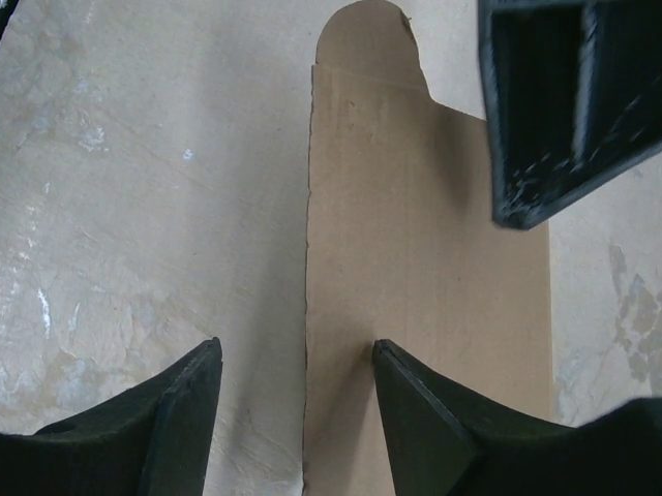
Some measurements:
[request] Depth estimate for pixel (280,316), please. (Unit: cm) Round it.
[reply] Approx. 23 centimeters.
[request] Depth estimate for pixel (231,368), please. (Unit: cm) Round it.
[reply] Approx. 22 centimeters.
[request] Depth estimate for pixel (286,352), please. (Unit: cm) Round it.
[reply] Approx. 23 centimeters.
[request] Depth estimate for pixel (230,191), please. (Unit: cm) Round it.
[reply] Approx. 23 centimeters.
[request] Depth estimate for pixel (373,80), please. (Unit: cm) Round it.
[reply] Approx. 17 centimeters.
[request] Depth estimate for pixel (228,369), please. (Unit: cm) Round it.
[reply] Approx. 22 centimeters.
